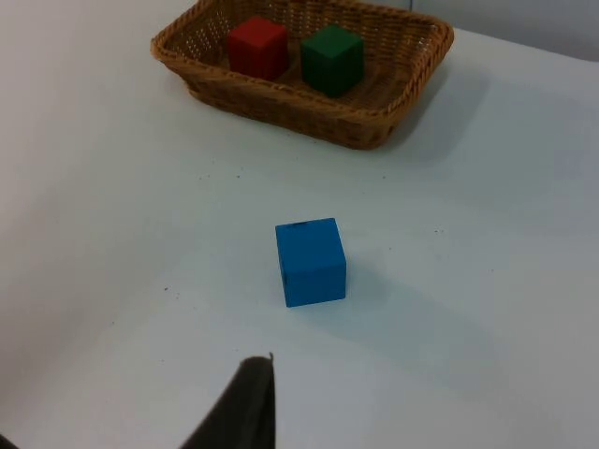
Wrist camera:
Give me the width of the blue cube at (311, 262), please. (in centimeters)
Just about 5.0 centimeters.

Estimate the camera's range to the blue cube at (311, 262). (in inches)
It's 17.1 inches away.

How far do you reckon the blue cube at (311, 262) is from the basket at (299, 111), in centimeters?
Just about 20.2 centimeters.

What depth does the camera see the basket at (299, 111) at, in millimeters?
It's roughly 574 millimeters from the lens.

